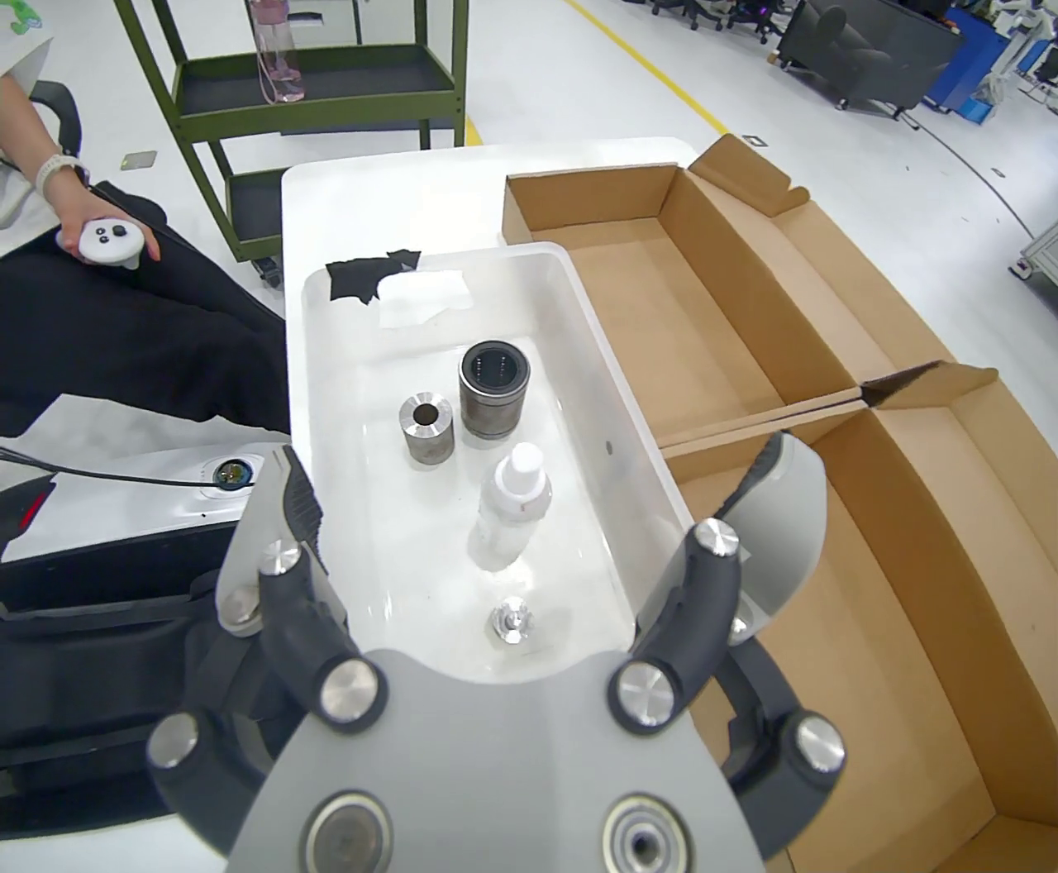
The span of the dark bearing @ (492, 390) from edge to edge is 0.05 m.
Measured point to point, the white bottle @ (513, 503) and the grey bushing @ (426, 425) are 0.12 m apart.
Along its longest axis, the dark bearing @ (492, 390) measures 0.08 m.
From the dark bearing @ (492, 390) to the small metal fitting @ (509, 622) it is 0.16 m.
